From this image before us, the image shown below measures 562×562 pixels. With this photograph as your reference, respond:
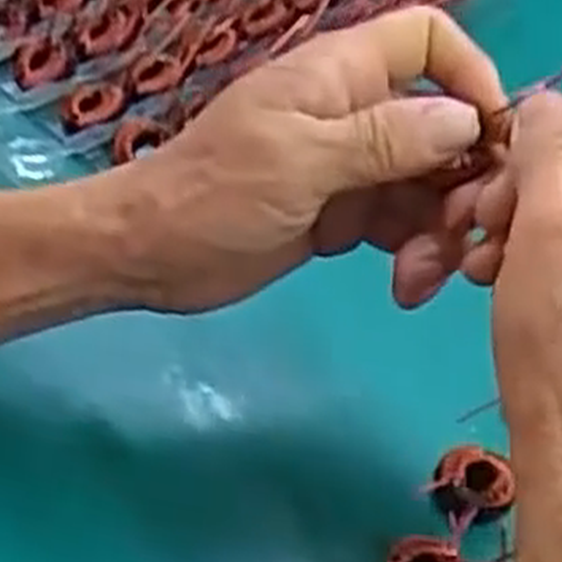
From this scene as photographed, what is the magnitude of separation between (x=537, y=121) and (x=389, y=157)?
42 mm

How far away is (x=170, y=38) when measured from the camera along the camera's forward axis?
54.4cm

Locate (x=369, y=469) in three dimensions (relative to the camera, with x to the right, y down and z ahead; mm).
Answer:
(31, 65, 419)

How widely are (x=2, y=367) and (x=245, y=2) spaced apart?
0.694 ft

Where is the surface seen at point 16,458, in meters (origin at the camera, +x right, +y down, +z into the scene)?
(-0.093, 0.062, 0.422)

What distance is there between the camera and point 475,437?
41.7 centimetres

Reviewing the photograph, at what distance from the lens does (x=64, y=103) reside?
0.51 meters

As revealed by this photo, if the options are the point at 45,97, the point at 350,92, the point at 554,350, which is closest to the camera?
the point at 554,350

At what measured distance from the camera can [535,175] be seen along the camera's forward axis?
1.069ft

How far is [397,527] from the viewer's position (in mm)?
407

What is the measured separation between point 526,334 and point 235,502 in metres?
0.15

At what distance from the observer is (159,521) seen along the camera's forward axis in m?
0.41

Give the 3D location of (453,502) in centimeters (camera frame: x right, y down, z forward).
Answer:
(5.8, 7.5, 40.8)

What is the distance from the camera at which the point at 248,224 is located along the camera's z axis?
34.6cm

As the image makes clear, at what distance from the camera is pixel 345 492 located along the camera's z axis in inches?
16.39

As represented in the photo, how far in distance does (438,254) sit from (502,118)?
0.142ft

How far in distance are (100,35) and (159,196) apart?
0.657 feet

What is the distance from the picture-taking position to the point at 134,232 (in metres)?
0.36

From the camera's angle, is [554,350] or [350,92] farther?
[350,92]

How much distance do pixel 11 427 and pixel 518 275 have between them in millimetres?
203

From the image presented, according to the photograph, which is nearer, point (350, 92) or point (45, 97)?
point (350, 92)

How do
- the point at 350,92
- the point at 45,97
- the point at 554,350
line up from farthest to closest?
the point at 45,97 → the point at 350,92 → the point at 554,350
